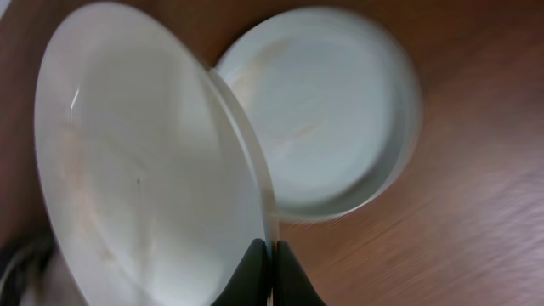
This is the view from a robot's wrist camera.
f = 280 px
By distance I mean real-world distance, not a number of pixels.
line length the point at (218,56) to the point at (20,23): 28.7cm.
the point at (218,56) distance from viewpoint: 28.6cm.
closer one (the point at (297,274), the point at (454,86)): The point at (297,274).
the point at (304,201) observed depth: 27.8cm.
